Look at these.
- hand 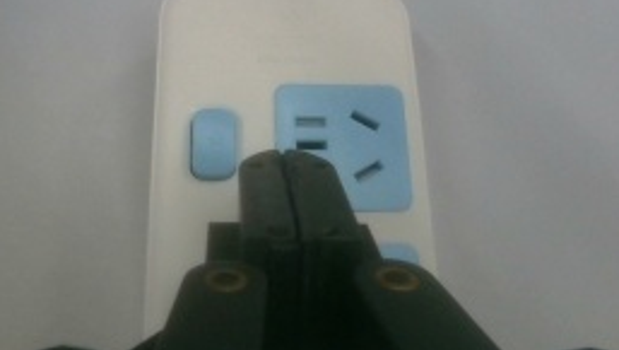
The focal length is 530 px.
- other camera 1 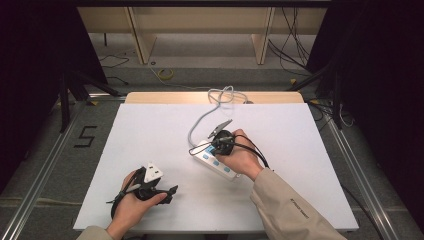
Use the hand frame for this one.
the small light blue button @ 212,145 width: 1.2cm.
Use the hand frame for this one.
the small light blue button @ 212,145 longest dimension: 1.9cm.
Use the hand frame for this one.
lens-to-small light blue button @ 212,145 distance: 13.5cm.
